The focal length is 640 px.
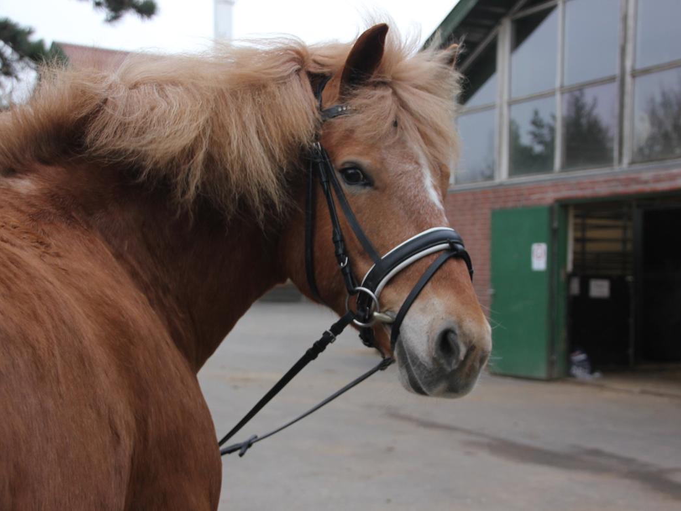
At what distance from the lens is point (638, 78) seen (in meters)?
8.77

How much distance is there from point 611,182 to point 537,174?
131 centimetres

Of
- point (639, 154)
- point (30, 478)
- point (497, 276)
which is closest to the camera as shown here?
point (30, 478)

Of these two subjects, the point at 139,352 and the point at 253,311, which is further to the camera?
the point at 253,311

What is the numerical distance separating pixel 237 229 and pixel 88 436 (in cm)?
91

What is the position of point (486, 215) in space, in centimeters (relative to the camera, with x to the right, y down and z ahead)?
(242, -66, 1068)

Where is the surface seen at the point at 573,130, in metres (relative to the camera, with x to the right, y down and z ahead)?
(3.45, -1.85, 9.53)

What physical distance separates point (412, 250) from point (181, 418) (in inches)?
30.8

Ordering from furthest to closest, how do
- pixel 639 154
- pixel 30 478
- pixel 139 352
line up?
pixel 639 154 → pixel 139 352 → pixel 30 478

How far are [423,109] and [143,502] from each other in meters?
1.41

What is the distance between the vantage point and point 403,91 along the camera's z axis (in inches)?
82.8

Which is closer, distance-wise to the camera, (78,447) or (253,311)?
(78,447)

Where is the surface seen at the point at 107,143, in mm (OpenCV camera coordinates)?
(-697, -333, 1922)

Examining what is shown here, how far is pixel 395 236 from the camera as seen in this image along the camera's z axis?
192 cm

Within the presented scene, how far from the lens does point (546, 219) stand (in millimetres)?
9687

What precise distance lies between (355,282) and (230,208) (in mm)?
460

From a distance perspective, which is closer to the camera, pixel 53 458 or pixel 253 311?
pixel 53 458

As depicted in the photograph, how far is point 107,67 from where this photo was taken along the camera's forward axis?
2.17m

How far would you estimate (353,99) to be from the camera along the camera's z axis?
204 cm

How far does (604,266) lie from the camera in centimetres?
1222

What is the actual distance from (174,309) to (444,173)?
99 centimetres

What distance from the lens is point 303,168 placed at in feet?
6.82

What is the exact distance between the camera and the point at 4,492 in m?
1.21
